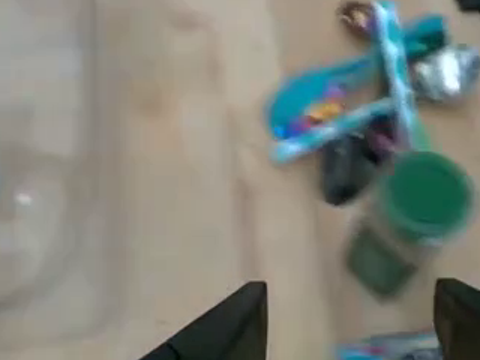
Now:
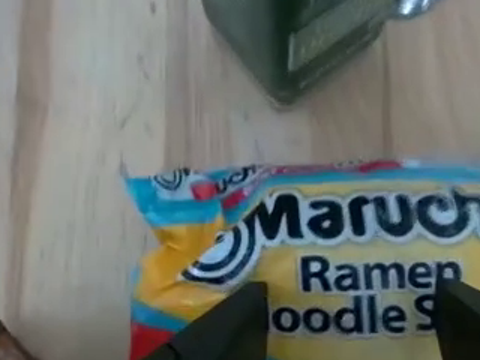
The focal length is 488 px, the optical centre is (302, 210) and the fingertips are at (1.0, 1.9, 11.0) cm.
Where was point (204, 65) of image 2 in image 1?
[340, 288]
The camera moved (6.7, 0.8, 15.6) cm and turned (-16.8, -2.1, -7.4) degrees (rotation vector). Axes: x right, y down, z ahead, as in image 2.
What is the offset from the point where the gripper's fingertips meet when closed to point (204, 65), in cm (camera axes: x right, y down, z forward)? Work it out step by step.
Match in image 1: (340, 288)
Lens distortion: small
Corrected for the turn = (340, 288) rotated by (16.8, 2.1, 7.4) degrees = (357, 150)
Parallax in x = 357 - 204 = 153 px
Pixels from centre = 357 - 302 = 55 px
Depth = (focal length * move right - pixels from centre * move ahead) / parallax = (488 * 6.7 - 55 * 15.6) / 153 = (3269.6 - 858) / 153 = 2411.6 / 153 = 15.8 cm
Right of the camera = (x - centre x) * depth / focal length = (204 - 302) * 15.8 / 488 = -3.2 cm
Down from the camera = (y - centre y) * depth / focal length = (65 - 210) * 15.8 / 488 = -4.7 cm
Offset = (right, down, depth) - fingertips = (-3.2, -4.7, 15.8) - (1.0, 1.9, 11.0) = (-4.2, -6.6, 4.8) cm
Would the fingertips close on that exact spot? no
